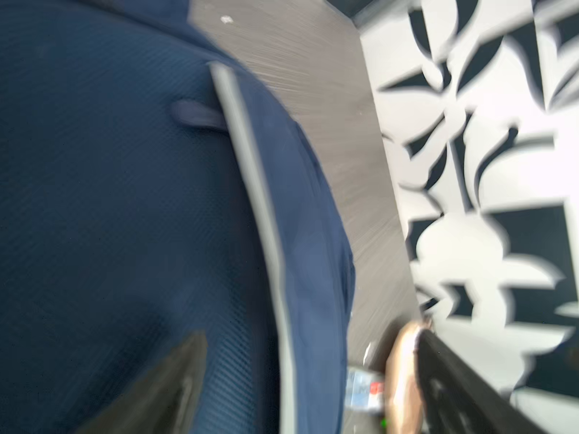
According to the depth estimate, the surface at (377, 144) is 54.1 centimetres from the camera.
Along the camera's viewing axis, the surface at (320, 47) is 41.0 centimetres out.
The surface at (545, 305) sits 49.4 centimetres from the camera.
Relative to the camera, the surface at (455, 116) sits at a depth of 51.5 centimetres.
